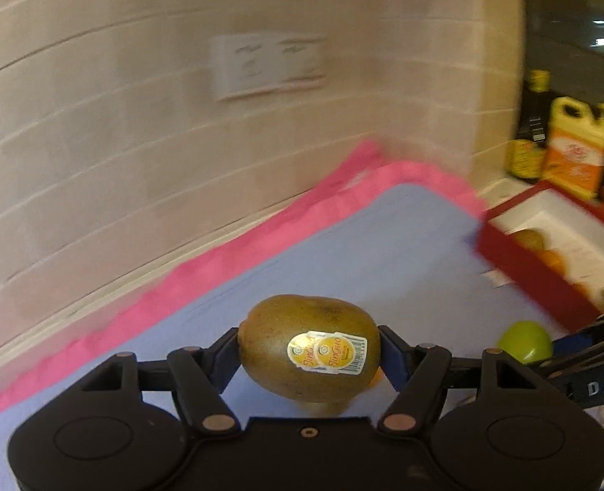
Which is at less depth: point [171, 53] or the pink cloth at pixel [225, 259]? Point [171, 53].
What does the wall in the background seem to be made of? It seems to be made of pale ceramic or stone tiles.
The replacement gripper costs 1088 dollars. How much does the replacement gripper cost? 1088 dollars
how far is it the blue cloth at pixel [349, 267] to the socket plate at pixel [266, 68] 288 mm.
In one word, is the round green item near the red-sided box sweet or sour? Unknown
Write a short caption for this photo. Gripper holding a stickered brown fruit
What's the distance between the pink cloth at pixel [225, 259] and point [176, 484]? 380 mm.
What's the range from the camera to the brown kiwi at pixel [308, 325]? 116 mm.
